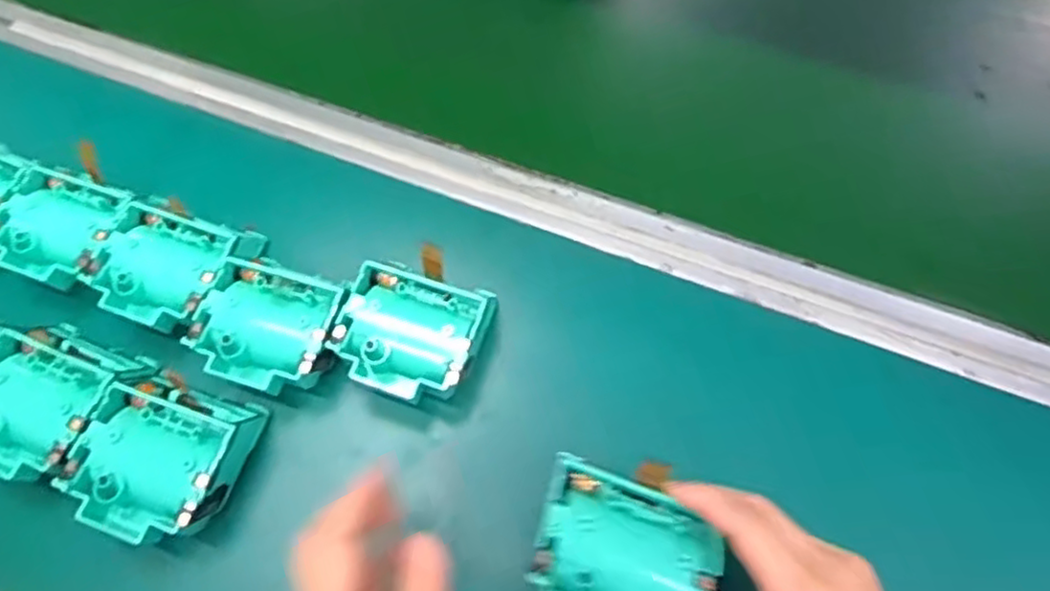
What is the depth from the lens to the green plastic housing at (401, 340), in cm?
39.2
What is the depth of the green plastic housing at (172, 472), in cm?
37.0
